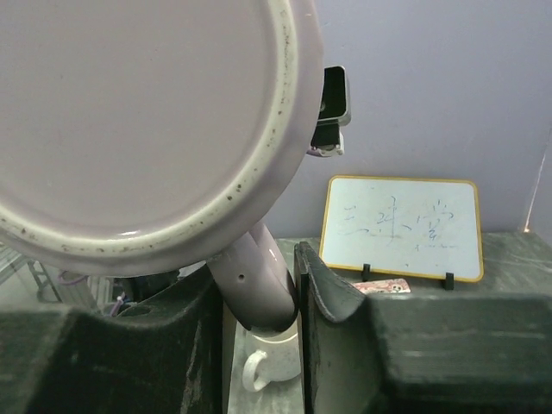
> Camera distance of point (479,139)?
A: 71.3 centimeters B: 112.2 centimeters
A
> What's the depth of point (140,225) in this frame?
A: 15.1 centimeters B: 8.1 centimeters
B
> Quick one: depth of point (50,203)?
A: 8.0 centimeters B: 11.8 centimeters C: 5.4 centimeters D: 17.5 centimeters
A
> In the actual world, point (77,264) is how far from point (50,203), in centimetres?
1.6 centimeters
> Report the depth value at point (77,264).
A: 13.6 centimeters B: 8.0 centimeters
B
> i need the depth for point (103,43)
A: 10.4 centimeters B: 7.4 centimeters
B
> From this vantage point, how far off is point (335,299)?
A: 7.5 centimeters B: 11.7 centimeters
A
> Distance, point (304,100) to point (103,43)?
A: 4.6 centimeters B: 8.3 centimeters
A
